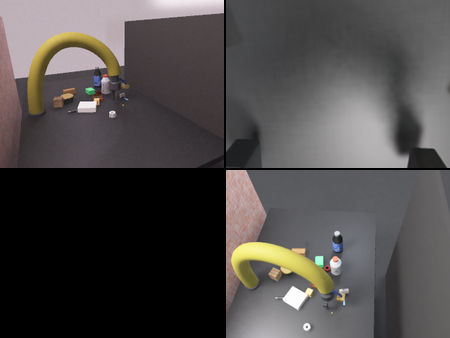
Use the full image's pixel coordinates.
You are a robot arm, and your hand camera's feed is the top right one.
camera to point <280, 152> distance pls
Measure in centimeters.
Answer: 10.1 centimeters.
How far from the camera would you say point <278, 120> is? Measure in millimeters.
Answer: 96 millimeters, roughly.
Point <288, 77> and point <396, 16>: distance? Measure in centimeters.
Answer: 4.8 centimeters or so.
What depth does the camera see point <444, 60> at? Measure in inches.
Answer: About 3.5 inches.
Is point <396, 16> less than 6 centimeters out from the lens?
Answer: no
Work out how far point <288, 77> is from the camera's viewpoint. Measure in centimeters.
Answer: Around 9.0 centimeters.
